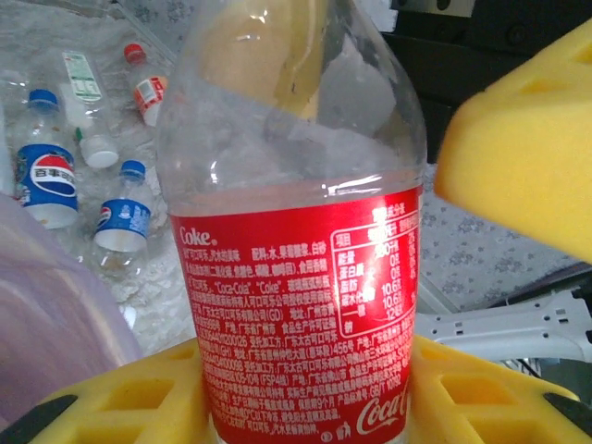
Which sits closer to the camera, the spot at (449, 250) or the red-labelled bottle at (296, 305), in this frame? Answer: The red-labelled bottle at (296, 305) is nearer.
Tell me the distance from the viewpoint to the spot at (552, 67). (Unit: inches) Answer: 2 inches, roughly.
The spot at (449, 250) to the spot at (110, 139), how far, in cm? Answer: It's about 65 centimetres.
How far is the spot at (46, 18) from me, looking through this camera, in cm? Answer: That's 55 centimetres.
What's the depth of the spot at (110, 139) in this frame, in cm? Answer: Approximately 48 centimetres.
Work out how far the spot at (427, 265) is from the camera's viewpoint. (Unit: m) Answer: Somewhere near 0.80 metres.
